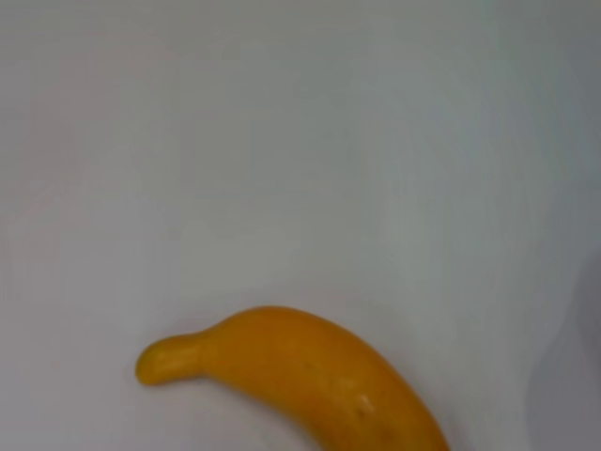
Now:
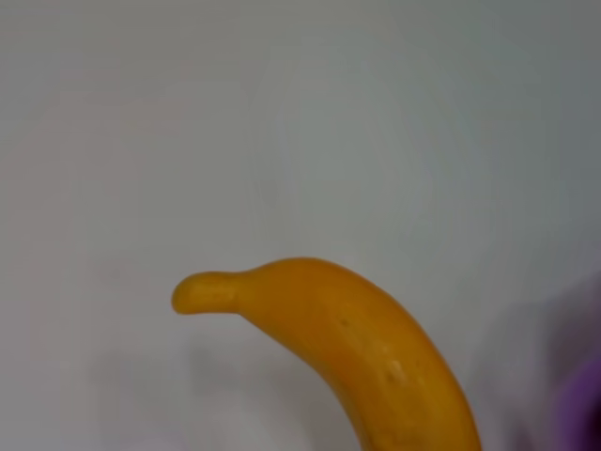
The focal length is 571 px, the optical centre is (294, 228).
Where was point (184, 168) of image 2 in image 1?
[238, 52]
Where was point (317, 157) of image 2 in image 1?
[399, 47]
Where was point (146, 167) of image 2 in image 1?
[193, 49]
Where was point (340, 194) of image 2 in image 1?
[424, 92]
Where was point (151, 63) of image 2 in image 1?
out of view
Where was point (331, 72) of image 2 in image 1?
out of view
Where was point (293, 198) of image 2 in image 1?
[366, 94]
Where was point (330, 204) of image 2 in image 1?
[411, 103]
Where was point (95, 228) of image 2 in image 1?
[131, 115]
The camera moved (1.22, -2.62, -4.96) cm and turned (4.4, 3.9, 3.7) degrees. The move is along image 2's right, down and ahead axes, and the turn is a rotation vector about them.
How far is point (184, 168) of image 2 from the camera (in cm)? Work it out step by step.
In image 1: (238, 52)
Lens distortion: small
With the camera's turn undone = (238, 52) rotated by (-4.4, -3.9, -3.7) degrees = (190, 103)
Shift in y = 103 - 168 = -65 px
Pixels from centre = 103 - 228 = -125 px
Depth = (focal length · move down - pixels from centre · move ahead) / shift = (571 · (-2.62) - (-125) · (-4.96)) / (-65) = (-1496.02 - 620) / (-65) = -2116.02 / (-65) = 32.6 cm
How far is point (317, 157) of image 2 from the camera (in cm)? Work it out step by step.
In image 1: (399, 47)
Lens distortion: small
With the camera's turn undone = (399, 47) rotated by (-4.4, -3.9, -3.7) degrees = (347, 91)
Shift in y = 91 - 157 = -66 px
Pixels from centre = 91 - 228 = -137 px
Depth = (focal length · move down - pixels from centre · move ahead) / shift = (571 · (-2.62) - (-137) · (-4.96)) / (-66) = (-1496.02 - 679.52) / (-66) = -2175.54 / (-66) = 33.0 cm
